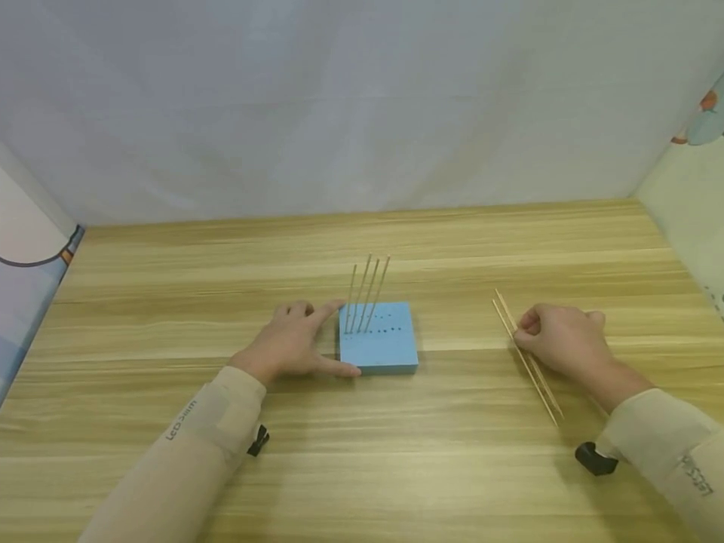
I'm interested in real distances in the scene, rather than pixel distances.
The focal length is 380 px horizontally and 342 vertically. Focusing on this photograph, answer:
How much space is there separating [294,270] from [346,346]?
0.189 m

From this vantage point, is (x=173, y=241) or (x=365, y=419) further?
(x=173, y=241)

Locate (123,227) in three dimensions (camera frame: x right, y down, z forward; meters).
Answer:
(-0.451, -0.093, 0.686)

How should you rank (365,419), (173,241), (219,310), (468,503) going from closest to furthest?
(468,503) → (365,419) → (219,310) → (173,241)

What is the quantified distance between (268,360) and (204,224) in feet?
1.265

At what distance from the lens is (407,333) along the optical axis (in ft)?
1.691

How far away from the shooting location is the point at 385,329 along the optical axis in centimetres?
52.0

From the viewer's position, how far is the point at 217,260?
24.74 inches

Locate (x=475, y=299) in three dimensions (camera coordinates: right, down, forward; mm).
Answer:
(169, 47, 598)

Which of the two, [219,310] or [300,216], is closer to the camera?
[219,310]

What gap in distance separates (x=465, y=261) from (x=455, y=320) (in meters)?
0.116

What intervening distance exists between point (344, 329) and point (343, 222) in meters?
0.249

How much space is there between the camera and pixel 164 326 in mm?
562

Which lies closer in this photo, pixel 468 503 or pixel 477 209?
pixel 468 503

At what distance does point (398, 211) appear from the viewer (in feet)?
2.290

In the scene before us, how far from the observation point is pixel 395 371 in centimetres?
50.1

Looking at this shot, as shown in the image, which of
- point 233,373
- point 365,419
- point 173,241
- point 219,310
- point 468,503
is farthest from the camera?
point 173,241

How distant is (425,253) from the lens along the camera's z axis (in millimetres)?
643

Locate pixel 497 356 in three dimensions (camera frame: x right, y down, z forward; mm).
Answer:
(184, 129, 548)

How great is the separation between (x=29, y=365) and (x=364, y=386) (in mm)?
491

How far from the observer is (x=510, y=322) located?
0.575 m

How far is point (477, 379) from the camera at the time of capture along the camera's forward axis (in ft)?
1.731

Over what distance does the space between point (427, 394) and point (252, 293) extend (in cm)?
31.1
